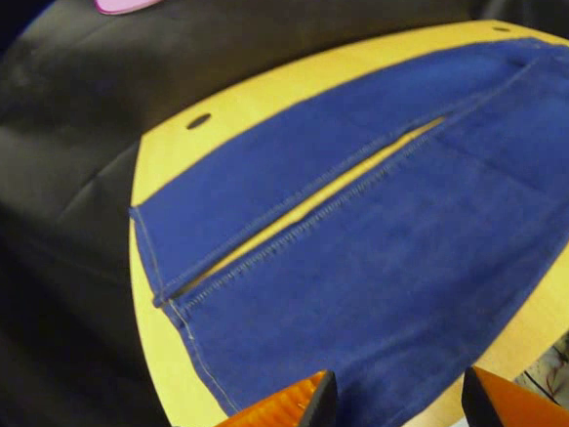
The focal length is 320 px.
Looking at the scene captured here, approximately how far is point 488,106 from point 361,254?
252mm

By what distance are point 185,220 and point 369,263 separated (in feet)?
0.665

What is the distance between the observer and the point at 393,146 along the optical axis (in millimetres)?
282

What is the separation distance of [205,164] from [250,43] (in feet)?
1.212

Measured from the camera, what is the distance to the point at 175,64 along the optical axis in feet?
1.754

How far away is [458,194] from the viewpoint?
0.688 feet

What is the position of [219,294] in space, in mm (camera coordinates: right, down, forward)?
(-54, 68, 235)

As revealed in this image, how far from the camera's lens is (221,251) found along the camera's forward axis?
0.265 meters

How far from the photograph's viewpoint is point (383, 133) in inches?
11.87

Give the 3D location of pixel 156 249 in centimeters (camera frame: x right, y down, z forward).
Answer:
(-13.6, 3.6, 30.6)

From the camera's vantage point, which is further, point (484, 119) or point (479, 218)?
point (484, 119)

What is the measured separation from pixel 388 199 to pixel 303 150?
0.129 metres

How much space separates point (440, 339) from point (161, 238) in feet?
0.924

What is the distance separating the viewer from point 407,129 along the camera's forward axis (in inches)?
11.53

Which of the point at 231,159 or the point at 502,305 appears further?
the point at 231,159

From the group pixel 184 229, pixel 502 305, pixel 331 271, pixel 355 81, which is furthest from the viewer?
pixel 355 81

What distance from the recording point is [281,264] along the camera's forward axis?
0.230 m

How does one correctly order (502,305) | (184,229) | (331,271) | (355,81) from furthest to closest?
(355,81) > (184,229) > (331,271) > (502,305)

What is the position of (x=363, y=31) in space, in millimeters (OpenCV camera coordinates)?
(135, -495, 615)

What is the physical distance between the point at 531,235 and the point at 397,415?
0.526 feet

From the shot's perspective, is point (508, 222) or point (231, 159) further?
point (231, 159)

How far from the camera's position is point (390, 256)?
0.646 ft

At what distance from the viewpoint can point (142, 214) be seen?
0.367 meters
